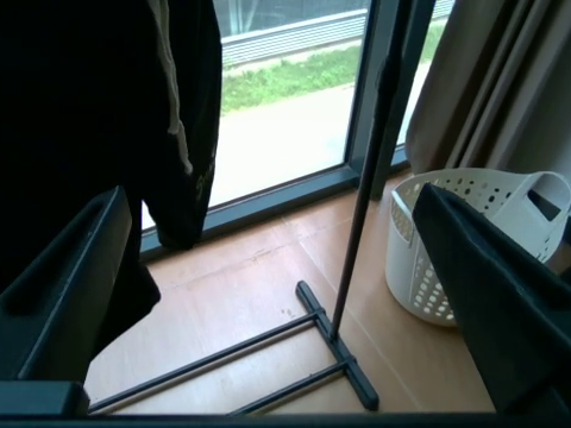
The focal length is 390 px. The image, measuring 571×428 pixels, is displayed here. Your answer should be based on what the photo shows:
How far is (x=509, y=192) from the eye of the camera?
1192mm

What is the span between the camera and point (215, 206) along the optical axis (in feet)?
4.544

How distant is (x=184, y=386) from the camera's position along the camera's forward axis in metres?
1.006

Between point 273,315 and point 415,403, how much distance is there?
438 mm

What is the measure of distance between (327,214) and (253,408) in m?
0.719

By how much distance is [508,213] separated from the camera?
121.9 centimetres

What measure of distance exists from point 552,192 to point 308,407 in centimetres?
89.4

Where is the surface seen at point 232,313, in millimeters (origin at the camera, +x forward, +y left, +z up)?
(1156, 163, -301)

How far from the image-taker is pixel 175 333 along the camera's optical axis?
1.102 meters

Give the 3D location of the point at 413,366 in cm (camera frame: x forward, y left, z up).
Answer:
(109.1, -34.7, -42.0)

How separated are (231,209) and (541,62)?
0.997 meters

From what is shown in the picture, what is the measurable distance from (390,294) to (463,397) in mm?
331

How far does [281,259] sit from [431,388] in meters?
0.560

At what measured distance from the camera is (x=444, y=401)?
103.5cm

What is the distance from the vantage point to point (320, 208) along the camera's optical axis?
4.788ft

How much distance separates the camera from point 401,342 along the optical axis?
113.3 centimetres

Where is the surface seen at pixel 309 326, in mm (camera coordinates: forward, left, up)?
(1146, -68, -331)

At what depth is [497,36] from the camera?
1121 mm
